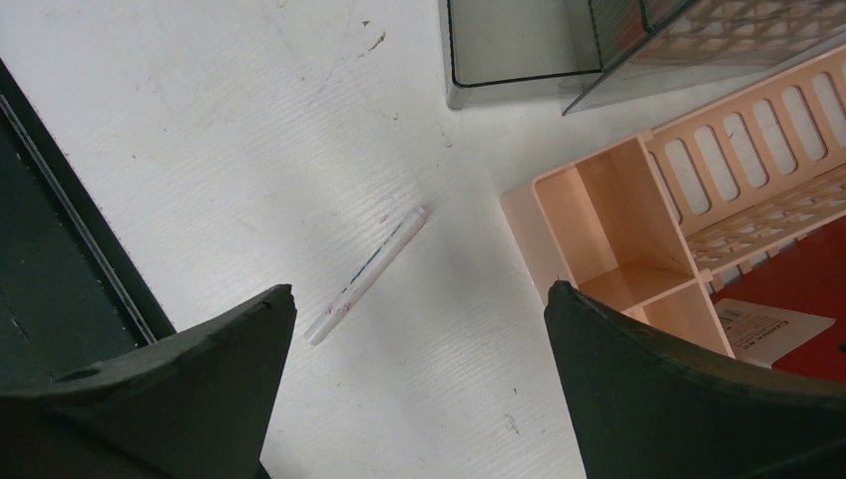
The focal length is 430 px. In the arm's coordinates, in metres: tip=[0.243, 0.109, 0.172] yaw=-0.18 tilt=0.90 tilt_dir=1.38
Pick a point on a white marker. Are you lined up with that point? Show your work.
White marker: pixel (412, 222)
Where the gripper would land if lowered straight down: (419, 271)
Gap right in the image ≈ -0.004 m
Gap up in the image ≈ 0.036 m
Image right, in the arm's axes = (cos(yaw), sin(yaw)) = (cos(-0.18), sin(-0.18)) = (0.984, -0.179)
Image up, in the arm's axes = (-sin(yaw), cos(yaw)) = (0.179, 0.984)
Move = gap right × image right + gap up × image up = -0.004 × (0.984, -0.179) + 0.036 × (0.179, 0.984) = (0.003, 0.036) m
Target = tip + move = (0.243, 0.109) + (0.003, 0.036) = (0.246, 0.145) m
Distance to move = √(0.003² + 0.036²) = 0.036 m
Lined up (within 0.02 m)? 0.036 ≥ 0.02, so no
